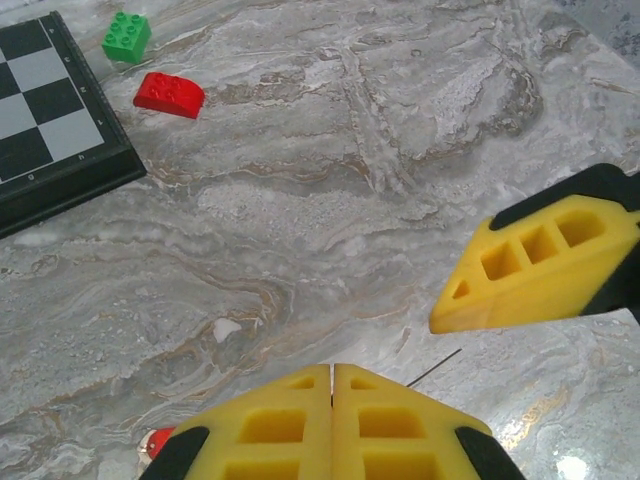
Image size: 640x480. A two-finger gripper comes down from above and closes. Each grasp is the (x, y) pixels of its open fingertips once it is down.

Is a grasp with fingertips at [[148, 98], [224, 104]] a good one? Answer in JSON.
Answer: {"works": false, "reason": "finger_hits_object"}

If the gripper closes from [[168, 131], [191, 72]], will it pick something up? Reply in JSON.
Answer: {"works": true}

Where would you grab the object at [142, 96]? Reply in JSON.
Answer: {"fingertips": [[163, 127], [191, 74]]}

